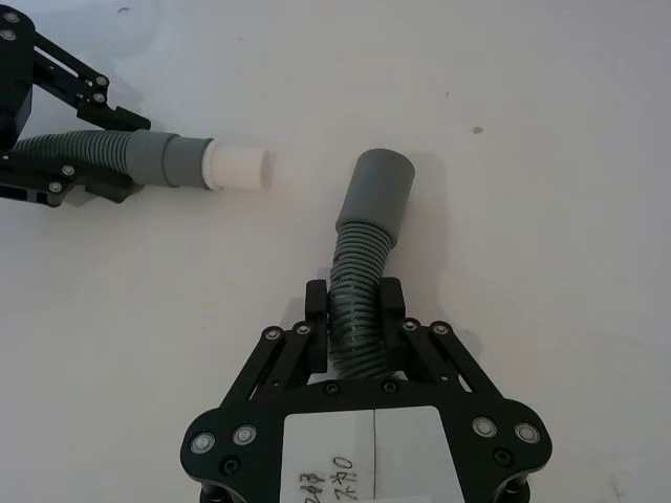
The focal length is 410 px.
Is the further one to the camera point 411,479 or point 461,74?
point 461,74

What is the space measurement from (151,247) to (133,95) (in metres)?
0.09

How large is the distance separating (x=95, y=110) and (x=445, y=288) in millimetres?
175

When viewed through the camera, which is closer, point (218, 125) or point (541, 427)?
point (541, 427)

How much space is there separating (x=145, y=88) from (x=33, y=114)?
65 millimetres

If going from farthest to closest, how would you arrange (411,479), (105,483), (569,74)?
(569,74) > (105,483) > (411,479)

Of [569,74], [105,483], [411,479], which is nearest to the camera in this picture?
[411,479]

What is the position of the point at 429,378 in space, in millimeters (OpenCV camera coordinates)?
(30, 41, 132)

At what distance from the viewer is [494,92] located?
7.78 inches

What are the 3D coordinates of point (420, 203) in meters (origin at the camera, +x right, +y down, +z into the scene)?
(0.037, -0.021, 0.181)

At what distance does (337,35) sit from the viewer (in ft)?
0.73

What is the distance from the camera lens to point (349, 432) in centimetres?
10.2

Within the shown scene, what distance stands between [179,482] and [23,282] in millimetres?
119

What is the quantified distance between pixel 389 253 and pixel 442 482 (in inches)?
3.86

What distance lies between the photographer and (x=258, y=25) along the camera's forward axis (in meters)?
0.23

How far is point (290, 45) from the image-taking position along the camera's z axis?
223 millimetres

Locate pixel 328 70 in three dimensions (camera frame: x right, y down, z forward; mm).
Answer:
(-5, -94, 213)

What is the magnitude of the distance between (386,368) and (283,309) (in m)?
0.05

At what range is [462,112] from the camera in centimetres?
19.5

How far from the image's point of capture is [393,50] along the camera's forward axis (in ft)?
0.70

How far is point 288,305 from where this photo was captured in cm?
17.2

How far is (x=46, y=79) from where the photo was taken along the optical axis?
17.8cm

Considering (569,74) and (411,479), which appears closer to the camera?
(411,479)
